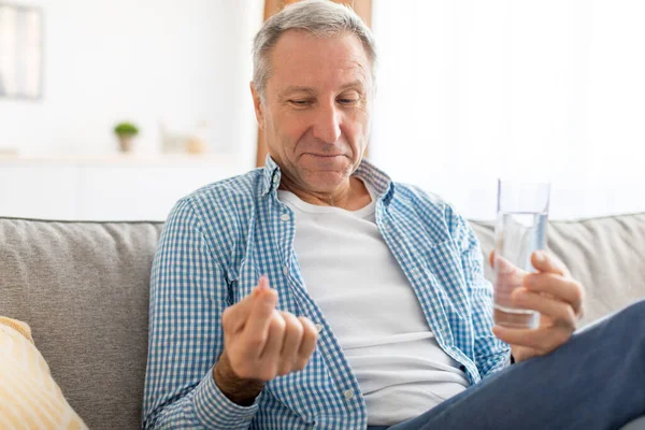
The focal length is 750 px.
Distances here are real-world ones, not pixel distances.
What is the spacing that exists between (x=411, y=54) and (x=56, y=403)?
2.60 metres

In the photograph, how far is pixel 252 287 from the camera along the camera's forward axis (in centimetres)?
135

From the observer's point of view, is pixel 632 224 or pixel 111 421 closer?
pixel 111 421

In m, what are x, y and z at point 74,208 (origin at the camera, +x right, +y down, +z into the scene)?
(-1.48, -0.04, 4.50)

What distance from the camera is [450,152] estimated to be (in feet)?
10.9

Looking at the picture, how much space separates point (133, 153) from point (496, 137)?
3.05m

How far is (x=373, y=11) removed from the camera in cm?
350

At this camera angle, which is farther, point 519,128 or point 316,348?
point 519,128

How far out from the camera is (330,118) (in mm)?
1510

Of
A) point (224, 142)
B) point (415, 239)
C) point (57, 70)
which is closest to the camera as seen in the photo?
point (415, 239)

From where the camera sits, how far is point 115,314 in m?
1.44

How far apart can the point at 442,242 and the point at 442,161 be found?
183 cm

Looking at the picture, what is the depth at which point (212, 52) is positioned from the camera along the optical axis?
19.7 feet

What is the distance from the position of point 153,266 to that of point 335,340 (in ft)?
1.23

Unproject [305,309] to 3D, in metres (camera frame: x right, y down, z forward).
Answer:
(-0.03, 0.17, 1.37)

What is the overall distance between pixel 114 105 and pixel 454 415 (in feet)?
16.1

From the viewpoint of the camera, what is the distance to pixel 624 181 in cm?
283

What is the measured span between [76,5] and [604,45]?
12.5 feet

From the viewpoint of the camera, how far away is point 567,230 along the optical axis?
2037mm

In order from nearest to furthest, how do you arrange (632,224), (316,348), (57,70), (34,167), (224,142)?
1. (316,348)
2. (632,224)
3. (34,167)
4. (57,70)
5. (224,142)

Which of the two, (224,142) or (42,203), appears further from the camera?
(224,142)

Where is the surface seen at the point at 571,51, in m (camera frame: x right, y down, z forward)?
(0.95, -0.63, 2.89)

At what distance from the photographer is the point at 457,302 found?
1.54 m
